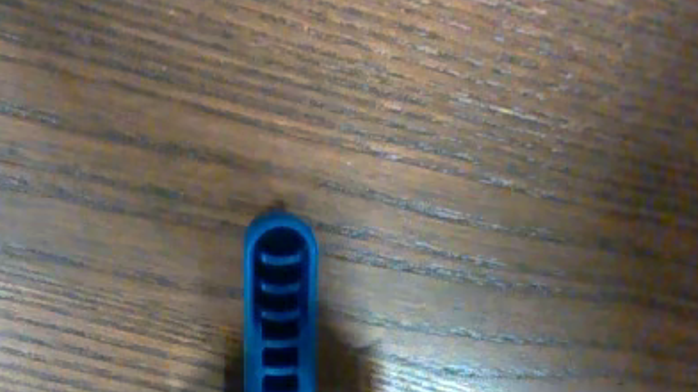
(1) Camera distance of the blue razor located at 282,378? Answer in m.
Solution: 0.092m.
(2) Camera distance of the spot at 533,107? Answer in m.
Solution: 0.099m.
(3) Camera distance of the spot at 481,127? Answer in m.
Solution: 0.098m.
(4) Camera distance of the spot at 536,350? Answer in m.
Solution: 0.105m.
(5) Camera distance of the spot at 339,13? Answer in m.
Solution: 0.091m.
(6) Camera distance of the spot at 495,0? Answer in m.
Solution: 0.096m.
